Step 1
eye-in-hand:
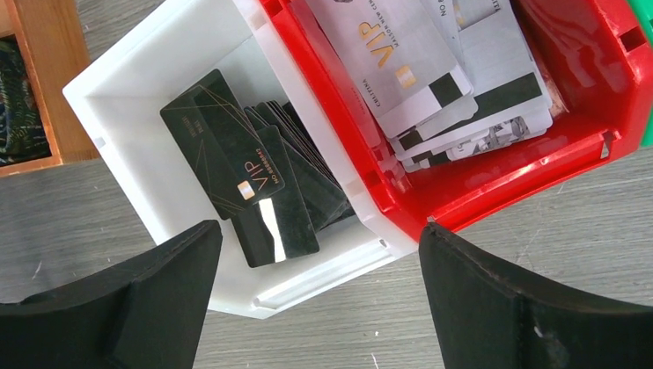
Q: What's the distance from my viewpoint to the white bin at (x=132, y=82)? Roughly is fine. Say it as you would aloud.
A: two hundred fourteen millimetres
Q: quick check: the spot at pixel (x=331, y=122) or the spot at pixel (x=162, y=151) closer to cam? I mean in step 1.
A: the spot at pixel (x=331, y=122)
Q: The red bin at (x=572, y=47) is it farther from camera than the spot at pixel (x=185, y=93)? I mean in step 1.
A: no
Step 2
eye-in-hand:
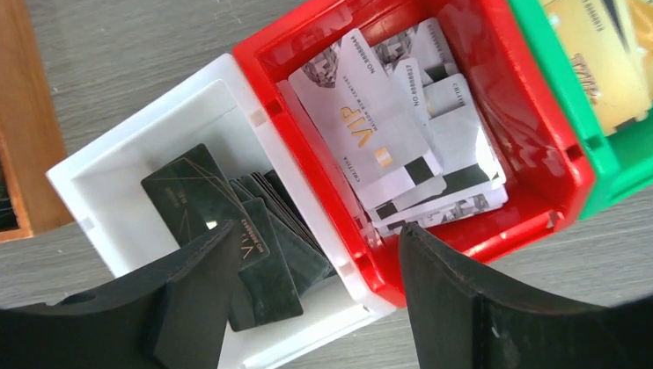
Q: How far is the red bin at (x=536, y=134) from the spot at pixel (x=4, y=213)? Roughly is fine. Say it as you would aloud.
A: three hundred twenty millimetres
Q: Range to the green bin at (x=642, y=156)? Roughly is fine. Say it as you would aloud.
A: two hundred eight millimetres
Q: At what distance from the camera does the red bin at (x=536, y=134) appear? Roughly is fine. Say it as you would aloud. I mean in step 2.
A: one hundred eighty-nine millimetres
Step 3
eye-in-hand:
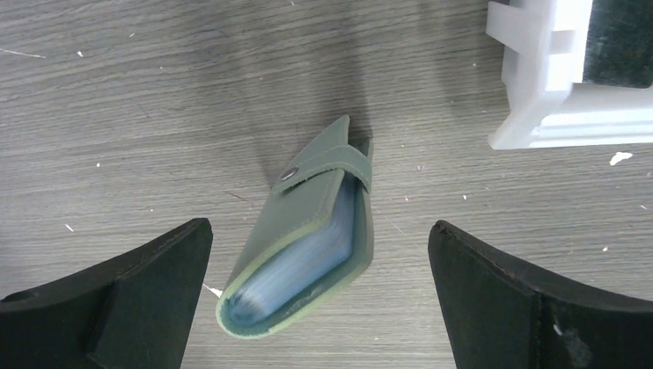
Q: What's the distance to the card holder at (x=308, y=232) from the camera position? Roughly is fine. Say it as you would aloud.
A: one hundred thirty-two millimetres
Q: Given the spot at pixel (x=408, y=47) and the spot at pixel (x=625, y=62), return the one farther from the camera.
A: the spot at pixel (x=408, y=47)
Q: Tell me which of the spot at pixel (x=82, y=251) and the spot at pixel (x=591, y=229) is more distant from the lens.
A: the spot at pixel (x=82, y=251)
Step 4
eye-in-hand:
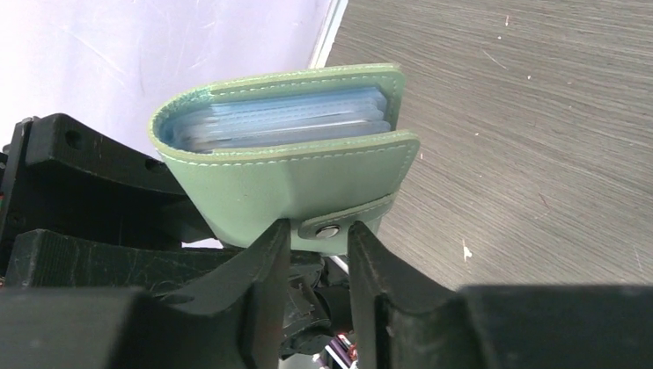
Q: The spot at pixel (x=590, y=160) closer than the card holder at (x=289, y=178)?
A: no
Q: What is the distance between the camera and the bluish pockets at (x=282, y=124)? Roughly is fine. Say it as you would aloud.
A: one hundred fifteen millimetres
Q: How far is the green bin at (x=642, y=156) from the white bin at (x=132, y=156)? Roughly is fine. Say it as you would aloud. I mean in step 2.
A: two hundred eighty-nine millimetres
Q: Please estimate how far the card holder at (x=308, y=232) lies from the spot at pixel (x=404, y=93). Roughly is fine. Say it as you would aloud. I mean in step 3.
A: one hundred nine millimetres
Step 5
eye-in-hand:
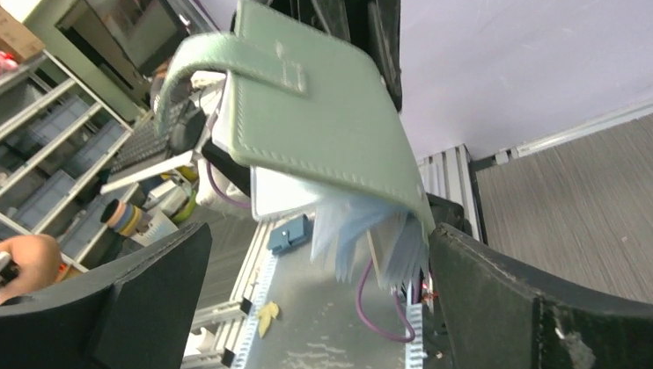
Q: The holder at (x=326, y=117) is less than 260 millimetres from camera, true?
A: yes
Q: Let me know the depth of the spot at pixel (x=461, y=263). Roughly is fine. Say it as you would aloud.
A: one hundred fourteen millimetres
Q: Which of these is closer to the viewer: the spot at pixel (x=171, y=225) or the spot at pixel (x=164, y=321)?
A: the spot at pixel (x=164, y=321)
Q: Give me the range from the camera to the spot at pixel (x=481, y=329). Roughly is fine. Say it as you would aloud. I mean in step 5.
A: one hundred millimetres
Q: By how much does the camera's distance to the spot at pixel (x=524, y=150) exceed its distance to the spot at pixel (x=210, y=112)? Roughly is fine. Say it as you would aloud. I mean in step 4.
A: two hundred fifty-eight millimetres
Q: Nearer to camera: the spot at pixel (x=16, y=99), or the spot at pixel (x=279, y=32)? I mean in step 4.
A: the spot at pixel (x=16, y=99)
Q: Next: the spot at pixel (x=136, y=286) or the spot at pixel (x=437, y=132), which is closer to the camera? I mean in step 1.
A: the spot at pixel (x=136, y=286)
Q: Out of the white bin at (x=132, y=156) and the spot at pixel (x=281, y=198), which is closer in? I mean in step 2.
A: the white bin at (x=132, y=156)
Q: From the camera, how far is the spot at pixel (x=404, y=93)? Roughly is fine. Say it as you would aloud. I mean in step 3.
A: two hundred four millimetres
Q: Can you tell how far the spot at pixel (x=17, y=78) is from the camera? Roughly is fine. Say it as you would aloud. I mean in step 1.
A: two hundred thirty-four millimetres
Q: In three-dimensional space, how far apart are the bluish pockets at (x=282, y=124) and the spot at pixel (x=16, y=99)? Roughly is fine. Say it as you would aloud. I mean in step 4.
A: four hundred seventy-nine millimetres
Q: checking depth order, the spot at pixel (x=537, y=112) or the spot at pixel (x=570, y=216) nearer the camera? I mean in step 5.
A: the spot at pixel (x=570, y=216)
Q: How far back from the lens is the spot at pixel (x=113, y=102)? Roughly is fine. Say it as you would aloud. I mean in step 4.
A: five hundred four millimetres
